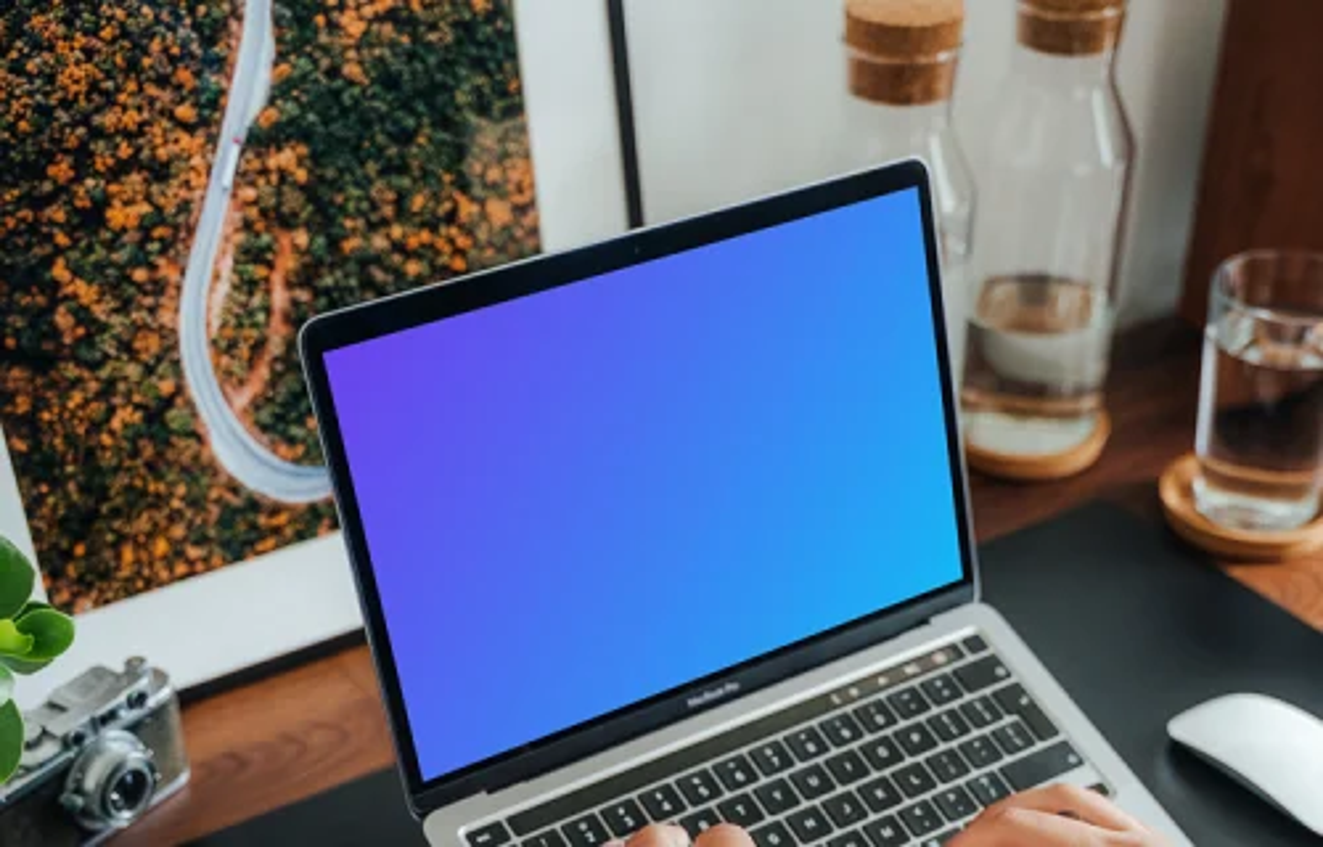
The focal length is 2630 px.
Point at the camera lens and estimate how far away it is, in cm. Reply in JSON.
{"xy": [109, 782], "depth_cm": 116.2}
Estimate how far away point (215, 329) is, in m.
1.22
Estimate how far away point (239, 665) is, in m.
1.28
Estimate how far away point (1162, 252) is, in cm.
158.8
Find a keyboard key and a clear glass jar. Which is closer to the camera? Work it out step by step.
Keyboard key: at (1041, 766), depth ≈ 117.6 cm
Clear glass jar: at (945, 189), depth ≈ 136.3 cm
Compare the depths: 117.6 < 136.3
Answer: keyboard key
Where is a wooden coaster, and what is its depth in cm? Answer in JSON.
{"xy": [1043, 461], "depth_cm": 140.8}
